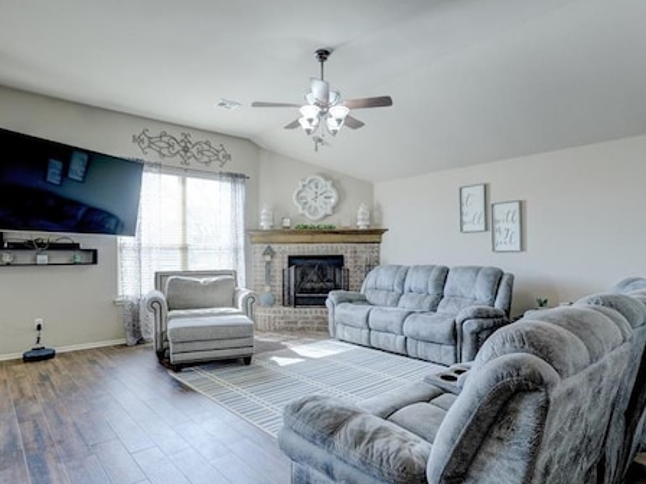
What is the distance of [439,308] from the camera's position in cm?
475

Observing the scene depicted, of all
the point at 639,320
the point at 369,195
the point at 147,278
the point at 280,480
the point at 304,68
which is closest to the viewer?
the point at 639,320

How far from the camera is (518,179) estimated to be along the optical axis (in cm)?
487

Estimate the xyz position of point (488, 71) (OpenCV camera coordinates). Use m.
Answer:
(1.53, -1.57, 3.70)

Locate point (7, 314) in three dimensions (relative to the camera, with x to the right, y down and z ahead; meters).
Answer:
(-3.42, 0.80, 4.46)

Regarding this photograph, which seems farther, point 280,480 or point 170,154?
point 170,154

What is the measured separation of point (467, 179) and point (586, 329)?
4.54 metres

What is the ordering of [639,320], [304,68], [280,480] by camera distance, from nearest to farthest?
[639,320], [280,480], [304,68]

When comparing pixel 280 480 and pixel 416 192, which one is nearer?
pixel 280 480

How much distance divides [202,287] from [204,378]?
1.45m

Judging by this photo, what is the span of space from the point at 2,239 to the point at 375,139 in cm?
446

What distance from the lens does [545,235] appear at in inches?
182

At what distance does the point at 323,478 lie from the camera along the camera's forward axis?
134 centimetres

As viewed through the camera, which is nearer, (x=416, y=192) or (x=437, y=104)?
(x=437, y=104)

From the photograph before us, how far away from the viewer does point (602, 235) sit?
418 cm

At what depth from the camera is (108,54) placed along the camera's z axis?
3.71 metres

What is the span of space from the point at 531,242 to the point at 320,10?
351cm

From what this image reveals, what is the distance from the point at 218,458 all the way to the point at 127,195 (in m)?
3.65

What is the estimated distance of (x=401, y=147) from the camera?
5410mm

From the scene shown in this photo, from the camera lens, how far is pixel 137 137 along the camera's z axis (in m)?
5.42

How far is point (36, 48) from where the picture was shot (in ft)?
11.9

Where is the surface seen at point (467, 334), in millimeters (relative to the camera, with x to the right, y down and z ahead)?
(1459, 937, 3950)

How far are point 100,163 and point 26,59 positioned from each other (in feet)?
3.89
